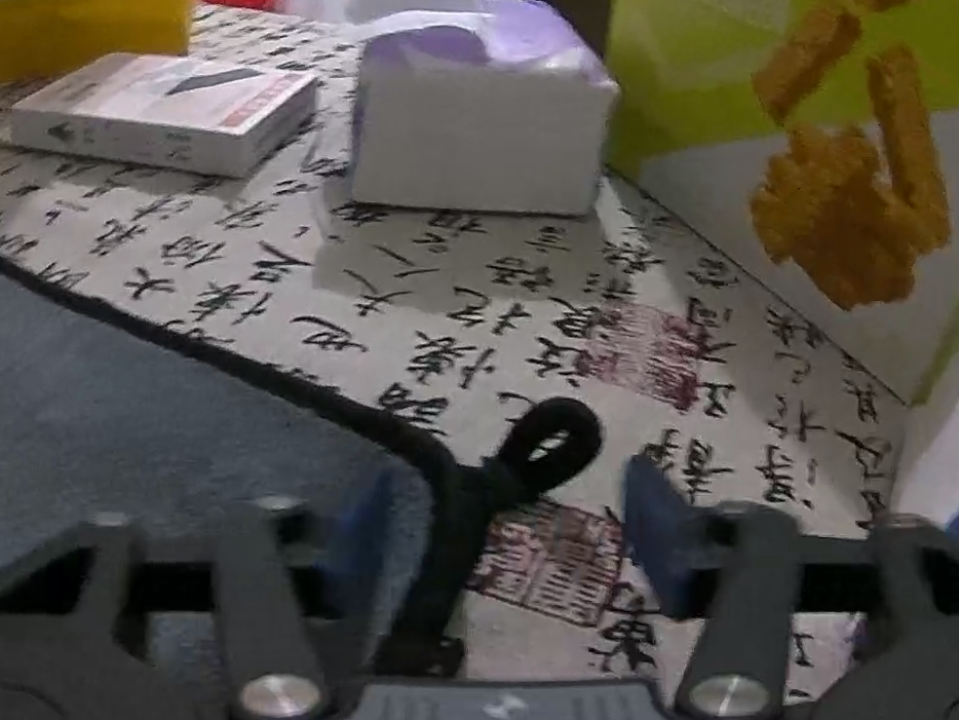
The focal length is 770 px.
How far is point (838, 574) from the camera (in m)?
0.082
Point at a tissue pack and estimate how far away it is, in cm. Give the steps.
Pixel: (481, 109)
Edge pixels: (357, 93), (610, 111)
Span in pixels = sqrt((610 - 357)^2 + (111 - 93)^2) = 254 px
Physical span: about 9.6 cm
Distance from the camera = focal length * physical span / span in pixels = 770 * 9.6 / 254 = 29.1 cm
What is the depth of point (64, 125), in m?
0.298
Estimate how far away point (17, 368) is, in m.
0.176
